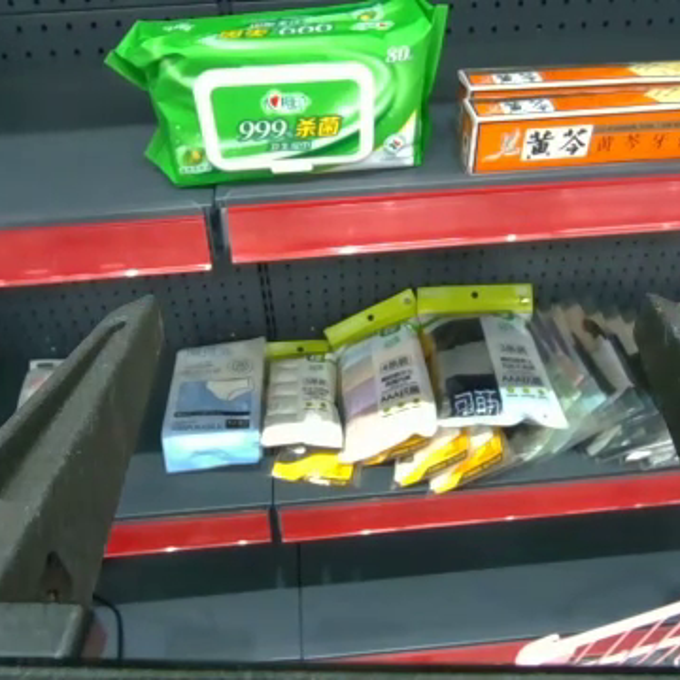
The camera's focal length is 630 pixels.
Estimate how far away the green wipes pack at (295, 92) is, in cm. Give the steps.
Actual size ≈ 18.6 cm
Endpoints: (154, 104), (430, 81)
Size in the image = sqrt((430 - 154)^2 + (104 - 81)^2) = 277 px
Distance = focal length * actual size / size in the image = 630 * 18.6 / 277 = 42.3 cm
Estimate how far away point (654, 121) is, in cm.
44.4
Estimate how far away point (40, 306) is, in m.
0.864
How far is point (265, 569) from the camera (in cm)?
108.1
